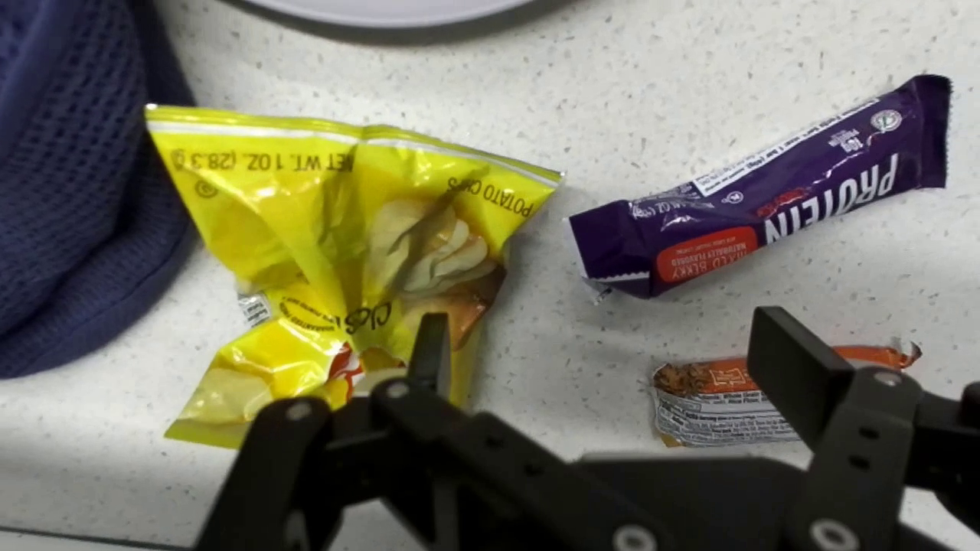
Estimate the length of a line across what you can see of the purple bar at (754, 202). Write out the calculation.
Real size ≈ 14.5 cm
Endpoints: (583, 272), (947, 124)
Size in pixels = √((947 - 583)² + (272 - 124)²) = 393 px
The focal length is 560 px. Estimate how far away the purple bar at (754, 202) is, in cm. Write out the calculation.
Depth = focal length · real size / size in pixels = 560 · 14.5 / 393 = 20.7 cm
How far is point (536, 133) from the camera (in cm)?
21.7
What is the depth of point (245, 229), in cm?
18.6
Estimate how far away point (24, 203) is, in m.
0.175
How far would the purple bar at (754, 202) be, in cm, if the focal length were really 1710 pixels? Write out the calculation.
Depth = focal length · real size / size in pixels = 1710 · 14.5 / 393 = 63.1 cm
